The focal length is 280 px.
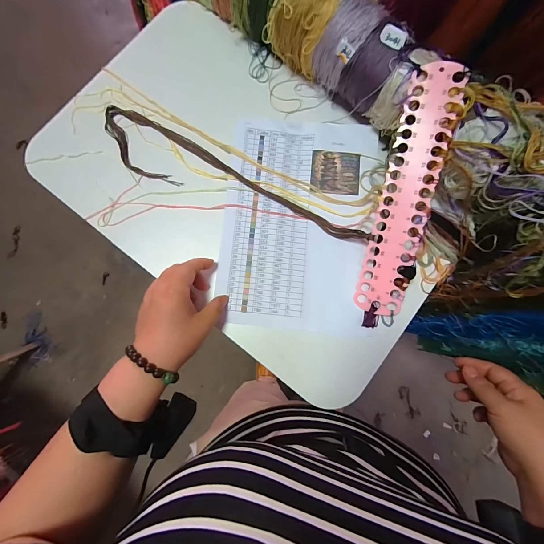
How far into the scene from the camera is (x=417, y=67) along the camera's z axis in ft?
1.10

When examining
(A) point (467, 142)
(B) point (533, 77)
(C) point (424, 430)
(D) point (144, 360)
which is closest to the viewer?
(D) point (144, 360)

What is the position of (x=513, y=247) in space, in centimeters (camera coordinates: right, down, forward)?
(30.0, -3.0, 36.1)

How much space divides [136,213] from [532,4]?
55.8 centimetres

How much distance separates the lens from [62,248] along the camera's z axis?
129.2cm

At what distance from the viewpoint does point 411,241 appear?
35.3 centimetres

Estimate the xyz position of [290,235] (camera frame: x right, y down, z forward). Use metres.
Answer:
(0.025, -0.050, 0.394)

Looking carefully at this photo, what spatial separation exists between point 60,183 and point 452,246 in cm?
56.2

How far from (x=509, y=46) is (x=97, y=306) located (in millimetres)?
1556

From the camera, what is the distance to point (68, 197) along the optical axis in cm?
40.5

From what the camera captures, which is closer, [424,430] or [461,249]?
[461,249]

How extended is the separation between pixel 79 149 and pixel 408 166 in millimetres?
460

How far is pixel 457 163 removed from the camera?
1.140ft

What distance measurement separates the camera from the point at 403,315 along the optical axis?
0.38 metres

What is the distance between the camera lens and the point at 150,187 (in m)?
0.41

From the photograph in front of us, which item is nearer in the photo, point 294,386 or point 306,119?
point 294,386

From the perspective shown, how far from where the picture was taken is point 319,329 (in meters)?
0.37

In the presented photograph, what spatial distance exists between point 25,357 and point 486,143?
1762mm

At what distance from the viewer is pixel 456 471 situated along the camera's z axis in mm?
1153

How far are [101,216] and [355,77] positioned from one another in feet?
1.27

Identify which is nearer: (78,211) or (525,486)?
(525,486)

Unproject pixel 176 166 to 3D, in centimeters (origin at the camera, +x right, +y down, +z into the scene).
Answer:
(-14.0, -15.4, 41.3)

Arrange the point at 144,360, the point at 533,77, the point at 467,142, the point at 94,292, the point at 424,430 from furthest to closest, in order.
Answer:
the point at 94,292, the point at 424,430, the point at 533,77, the point at 467,142, the point at 144,360
